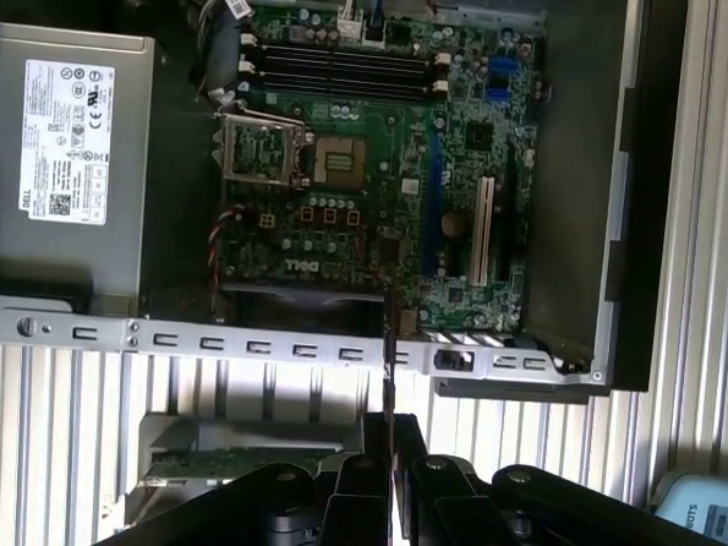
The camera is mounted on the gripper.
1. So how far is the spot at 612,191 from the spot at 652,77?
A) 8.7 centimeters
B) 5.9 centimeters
B) 5.9 centimeters
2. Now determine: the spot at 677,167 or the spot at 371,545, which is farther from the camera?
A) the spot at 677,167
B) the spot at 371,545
A) the spot at 677,167
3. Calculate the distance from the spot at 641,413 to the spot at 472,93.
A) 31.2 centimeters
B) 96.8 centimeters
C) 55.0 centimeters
A) 31.2 centimeters
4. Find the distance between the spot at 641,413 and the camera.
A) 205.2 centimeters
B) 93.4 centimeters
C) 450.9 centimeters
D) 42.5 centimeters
D) 42.5 centimeters
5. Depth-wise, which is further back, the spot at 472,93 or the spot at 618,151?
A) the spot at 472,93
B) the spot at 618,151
A) the spot at 472,93
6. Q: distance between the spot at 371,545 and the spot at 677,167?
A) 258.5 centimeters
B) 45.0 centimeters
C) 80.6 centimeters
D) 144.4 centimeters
B) 45.0 centimeters
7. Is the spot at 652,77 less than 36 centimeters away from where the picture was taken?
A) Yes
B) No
A) Yes
